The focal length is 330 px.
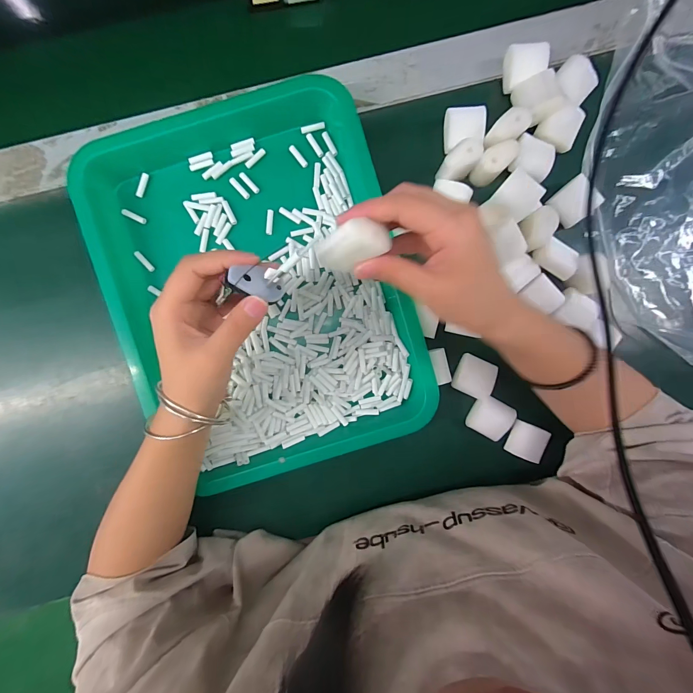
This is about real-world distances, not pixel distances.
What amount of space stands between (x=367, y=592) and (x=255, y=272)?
0.233 m

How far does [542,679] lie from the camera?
162 mm

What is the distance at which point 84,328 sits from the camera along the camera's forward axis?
1.229 feet

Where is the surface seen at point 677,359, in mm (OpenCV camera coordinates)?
(344, 14, 340)

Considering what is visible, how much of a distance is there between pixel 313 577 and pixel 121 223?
1.171ft

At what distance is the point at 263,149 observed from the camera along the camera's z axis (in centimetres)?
31.2

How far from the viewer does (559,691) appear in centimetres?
15.6

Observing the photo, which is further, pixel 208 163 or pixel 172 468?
pixel 208 163

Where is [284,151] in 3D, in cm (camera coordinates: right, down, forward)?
(-5.9, -18.7, 31.3)

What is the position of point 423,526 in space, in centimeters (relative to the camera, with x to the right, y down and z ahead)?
(6.5, 15.3, 27.8)

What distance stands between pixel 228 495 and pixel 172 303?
0.699 feet

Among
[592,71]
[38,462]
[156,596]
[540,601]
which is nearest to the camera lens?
[540,601]

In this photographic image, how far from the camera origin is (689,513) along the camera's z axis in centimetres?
20.2

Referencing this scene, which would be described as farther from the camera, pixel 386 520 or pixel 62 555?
pixel 62 555

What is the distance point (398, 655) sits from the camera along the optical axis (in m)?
0.186

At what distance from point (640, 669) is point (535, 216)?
30.3 cm

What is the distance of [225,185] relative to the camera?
0.314m

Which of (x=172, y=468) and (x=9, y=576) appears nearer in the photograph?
(x=172, y=468)

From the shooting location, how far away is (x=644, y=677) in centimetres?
15.2

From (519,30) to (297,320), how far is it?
36.1cm

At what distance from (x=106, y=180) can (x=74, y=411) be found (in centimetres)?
22.6

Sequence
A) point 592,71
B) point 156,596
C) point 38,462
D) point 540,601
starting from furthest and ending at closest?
point 38,462
point 592,71
point 156,596
point 540,601

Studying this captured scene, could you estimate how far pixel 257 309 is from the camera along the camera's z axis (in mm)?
203
